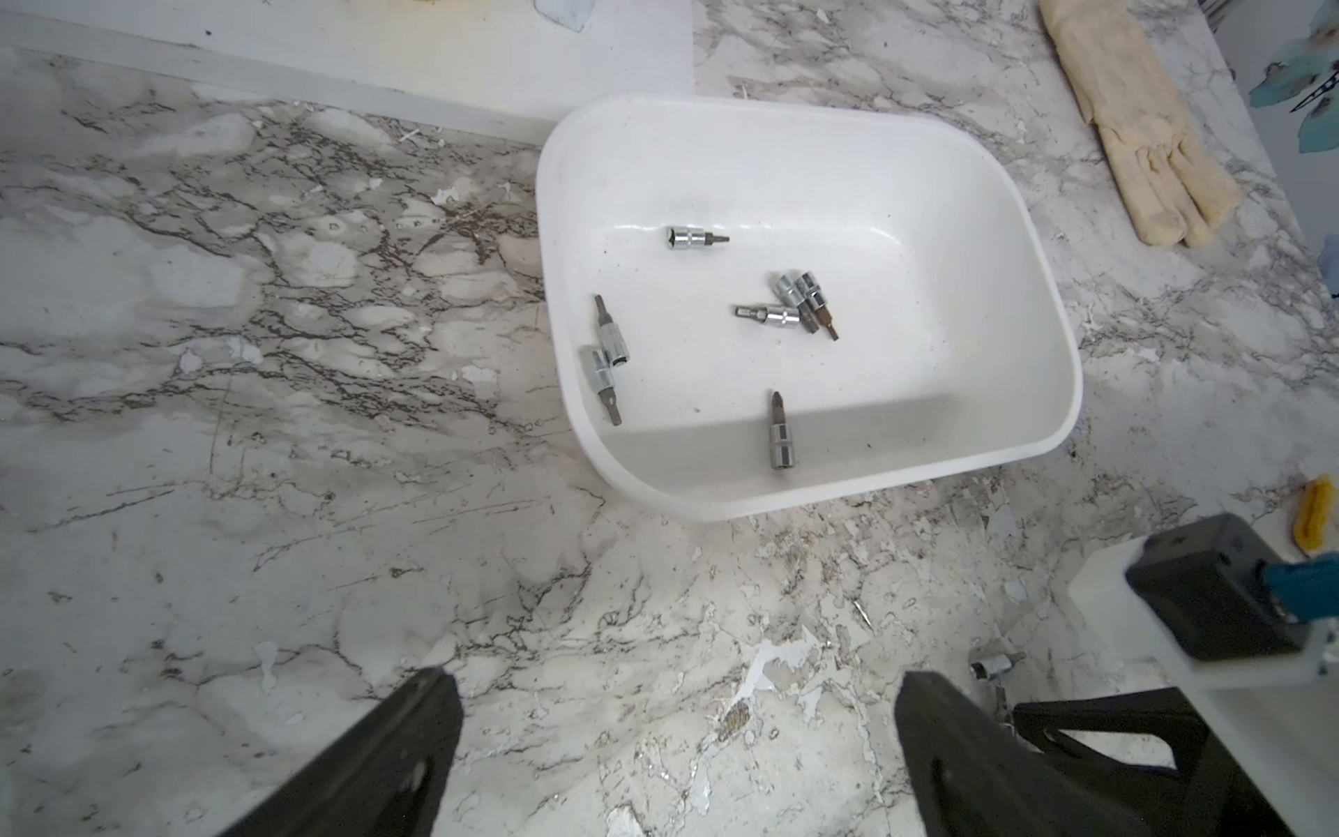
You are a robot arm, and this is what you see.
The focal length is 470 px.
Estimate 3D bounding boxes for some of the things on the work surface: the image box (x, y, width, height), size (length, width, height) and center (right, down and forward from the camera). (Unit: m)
- white plastic tub: [537, 96, 544, 424], [0.242, 0.163, 0.064], [0.065, -0.047, 0.228] m

